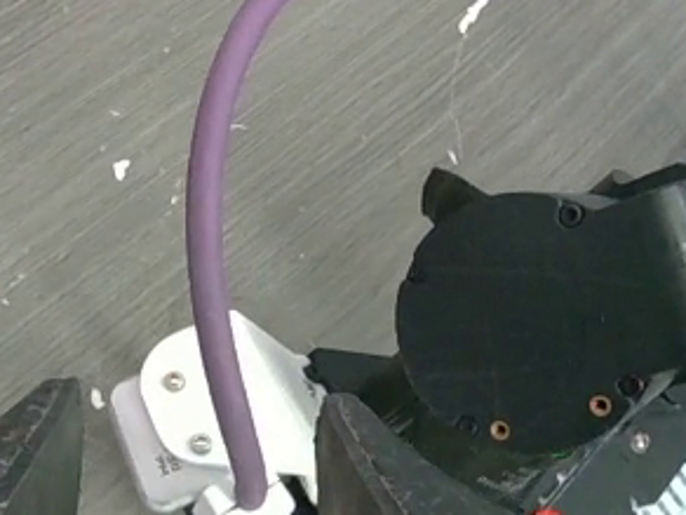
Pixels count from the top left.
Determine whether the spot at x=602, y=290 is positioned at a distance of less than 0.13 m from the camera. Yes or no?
no
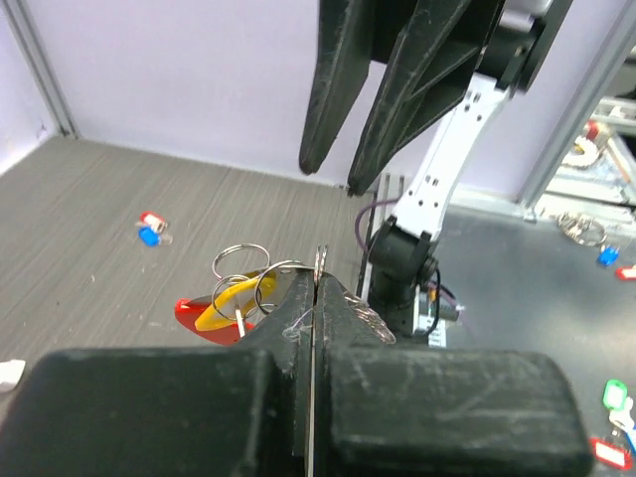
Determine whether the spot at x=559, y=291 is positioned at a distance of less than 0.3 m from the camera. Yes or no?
no
